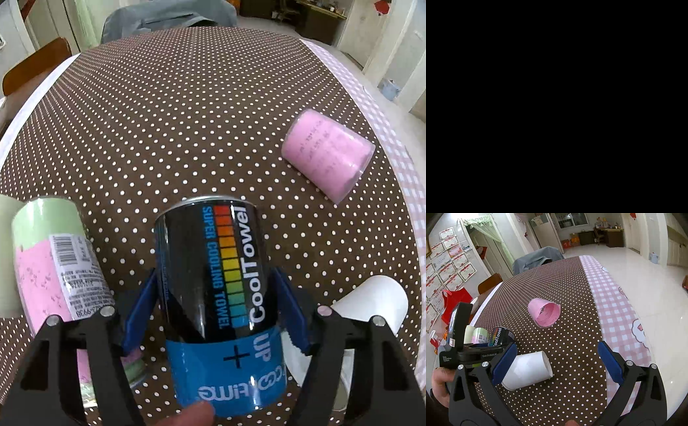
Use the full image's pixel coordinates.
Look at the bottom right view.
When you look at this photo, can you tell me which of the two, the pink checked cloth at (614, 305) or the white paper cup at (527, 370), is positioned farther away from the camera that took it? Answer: The pink checked cloth
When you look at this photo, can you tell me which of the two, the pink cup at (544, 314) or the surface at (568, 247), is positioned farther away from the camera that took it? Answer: The surface at (568, 247)
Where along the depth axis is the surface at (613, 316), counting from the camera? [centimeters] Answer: 21.2 centimeters
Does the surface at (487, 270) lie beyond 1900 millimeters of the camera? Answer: No
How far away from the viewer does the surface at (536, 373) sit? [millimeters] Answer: 138 millimeters
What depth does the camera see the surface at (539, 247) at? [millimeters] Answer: 2881 millimeters
